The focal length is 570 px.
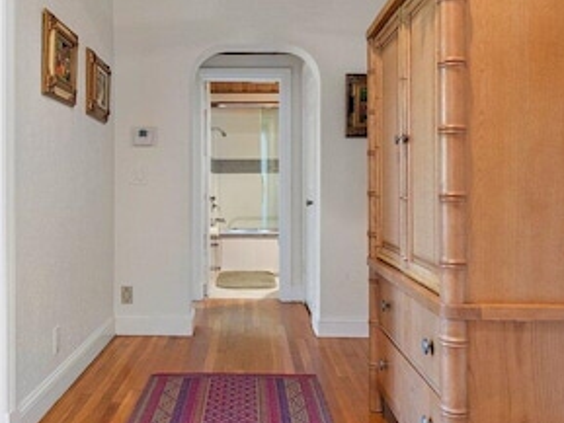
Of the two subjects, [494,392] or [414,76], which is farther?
[414,76]

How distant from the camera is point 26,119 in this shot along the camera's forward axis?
7.30 feet

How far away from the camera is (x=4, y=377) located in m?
2.07

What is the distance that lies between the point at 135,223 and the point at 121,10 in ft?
4.70

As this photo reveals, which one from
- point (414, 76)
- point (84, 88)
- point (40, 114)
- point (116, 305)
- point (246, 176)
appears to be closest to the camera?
point (414, 76)

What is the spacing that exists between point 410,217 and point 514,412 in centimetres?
67

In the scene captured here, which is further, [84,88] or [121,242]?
[121,242]

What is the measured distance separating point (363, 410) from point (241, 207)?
17.7ft

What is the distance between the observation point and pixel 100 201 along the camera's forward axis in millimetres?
3386

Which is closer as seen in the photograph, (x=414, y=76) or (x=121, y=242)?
(x=414, y=76)

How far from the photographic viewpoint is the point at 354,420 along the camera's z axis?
255cm

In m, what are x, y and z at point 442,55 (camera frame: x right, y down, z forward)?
(0.42, -0.42, 1.56)

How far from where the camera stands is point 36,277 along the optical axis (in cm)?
234

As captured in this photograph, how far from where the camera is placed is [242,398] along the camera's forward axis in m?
2.72

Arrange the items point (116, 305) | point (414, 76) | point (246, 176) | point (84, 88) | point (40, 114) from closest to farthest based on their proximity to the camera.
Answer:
point (414, 76)
point (40, 114)
point (84, 88)
point (116, 305)
point (246, 176)

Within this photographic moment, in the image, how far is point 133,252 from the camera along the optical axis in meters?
3.79

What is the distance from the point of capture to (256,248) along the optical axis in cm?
664

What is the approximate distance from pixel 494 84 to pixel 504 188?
0.28 m

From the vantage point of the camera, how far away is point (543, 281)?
1618mm

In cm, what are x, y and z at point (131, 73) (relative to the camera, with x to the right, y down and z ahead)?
(-102, -94, 373)

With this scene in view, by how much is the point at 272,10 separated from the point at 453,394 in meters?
2.89

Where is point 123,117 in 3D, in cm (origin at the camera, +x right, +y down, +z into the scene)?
(-108, -64, 375)

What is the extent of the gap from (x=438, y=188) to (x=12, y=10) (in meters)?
1.67
